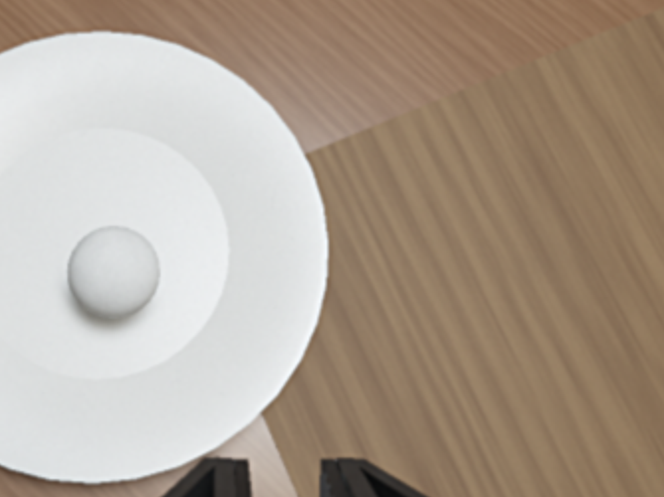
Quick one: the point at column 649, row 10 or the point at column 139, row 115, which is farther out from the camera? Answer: point at column 649, row 10
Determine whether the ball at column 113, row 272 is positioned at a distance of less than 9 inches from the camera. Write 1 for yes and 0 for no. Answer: 0
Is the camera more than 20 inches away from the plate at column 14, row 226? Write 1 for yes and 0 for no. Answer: 0
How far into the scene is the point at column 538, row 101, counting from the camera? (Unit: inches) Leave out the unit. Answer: 19.8
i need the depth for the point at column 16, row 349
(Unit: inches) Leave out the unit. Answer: 16.8
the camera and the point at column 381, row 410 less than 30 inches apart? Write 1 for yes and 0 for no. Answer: 1
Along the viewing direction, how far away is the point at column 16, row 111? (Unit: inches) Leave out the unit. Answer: 17.6
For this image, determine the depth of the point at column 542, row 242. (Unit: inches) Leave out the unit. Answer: 19.1
